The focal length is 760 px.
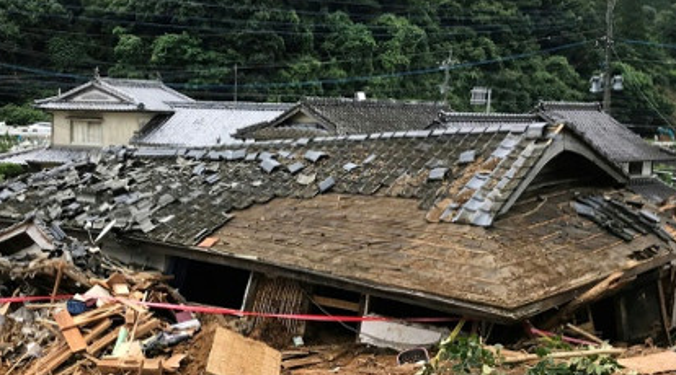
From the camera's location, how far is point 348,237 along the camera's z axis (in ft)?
34.8

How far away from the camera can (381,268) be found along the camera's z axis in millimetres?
9376

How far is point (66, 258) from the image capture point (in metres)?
11.3

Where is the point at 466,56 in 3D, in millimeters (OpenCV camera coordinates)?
(9598, -9866, 57986)

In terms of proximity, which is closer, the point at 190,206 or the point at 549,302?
the point at 549,302

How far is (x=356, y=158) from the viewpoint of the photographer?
13690 mm

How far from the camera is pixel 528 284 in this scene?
28.5 feet

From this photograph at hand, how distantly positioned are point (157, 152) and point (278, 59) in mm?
36694

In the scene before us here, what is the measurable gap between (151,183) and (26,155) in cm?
2409

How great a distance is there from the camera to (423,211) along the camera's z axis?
1090 centimetres

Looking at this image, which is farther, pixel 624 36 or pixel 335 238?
pixel 624 36

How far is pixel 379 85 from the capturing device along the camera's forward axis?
54.8 m

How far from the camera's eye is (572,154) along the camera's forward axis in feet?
39.5

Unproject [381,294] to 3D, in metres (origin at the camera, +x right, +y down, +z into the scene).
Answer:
(0.51, 1.26, 8.98)

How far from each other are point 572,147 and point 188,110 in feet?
90.6

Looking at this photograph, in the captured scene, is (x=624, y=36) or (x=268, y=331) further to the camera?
(x=624, y=36)

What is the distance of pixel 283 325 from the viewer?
10387mm

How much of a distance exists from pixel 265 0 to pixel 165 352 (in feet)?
146

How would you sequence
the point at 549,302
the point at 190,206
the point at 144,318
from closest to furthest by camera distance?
1. the point at 549,302
2. the point at 144,318
3. the point at 190,206

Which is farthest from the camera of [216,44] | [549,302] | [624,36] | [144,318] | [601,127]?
[624,36]

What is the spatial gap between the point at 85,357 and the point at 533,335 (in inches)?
220

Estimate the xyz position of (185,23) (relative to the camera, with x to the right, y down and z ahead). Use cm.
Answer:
(-1052, -1129, 5217)

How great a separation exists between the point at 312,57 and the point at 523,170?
142ft
